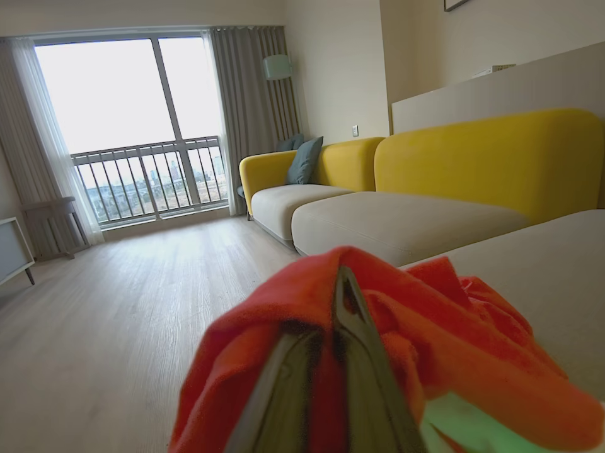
1. Which of the two, the surface at (137, 269) or the surface at (174, 73), is further from the camera?
[1] the surface at (137, 269)
[2] the surface at (174, 73)
2
2. What distance separates the surface at (48, 111) from the camera?
[1] 6.58 metres
[2] 3.17 metres
2
3. I want to know how far the surface at (125, 36) is from the camera.
[1] 3.31 metres
[2] 5.01 metres
[3] 7.58 metres
1
4. Depth reading at the surface at (193, 60)?
[1] 3.63 metres
[2] 7.92 metres
[3] 1.66 metres
[4] 0.76 metres
1
5. Is the surface at (56, 197) nearer than 2 metres to the camera or not?
[1] No
[2] Yes
1
6. depth of the surface at (15, 186)
[1] 10.48 metres
[2] 1.71 metres
[3] 3.13 metres
[4] 5.73 metres
3
